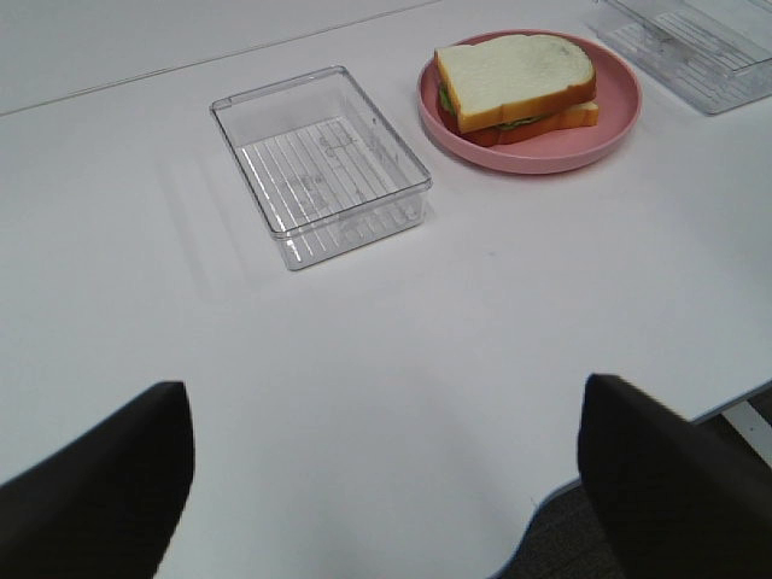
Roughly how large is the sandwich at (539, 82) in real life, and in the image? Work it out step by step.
Physical size ≈ 14.2 cm
Edge pixels: (438, 102), (595, 72)
Apparent size = sqrt((595 - 438)^2 + (102 - 72)^2) = 160 px
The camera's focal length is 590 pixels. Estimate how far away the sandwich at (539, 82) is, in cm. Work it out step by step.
Depth = focal length * physical size / apparent size = 590 * 14.2 / 160 = 52.4 cm
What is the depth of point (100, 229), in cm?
51.0
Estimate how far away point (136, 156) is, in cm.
57.3
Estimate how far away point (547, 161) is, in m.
0.510
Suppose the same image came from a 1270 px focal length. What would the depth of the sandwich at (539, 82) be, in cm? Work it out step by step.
Depth = focal length * physical size / apparent size = 1270 * 14.2 / 160 = 112.7 cm
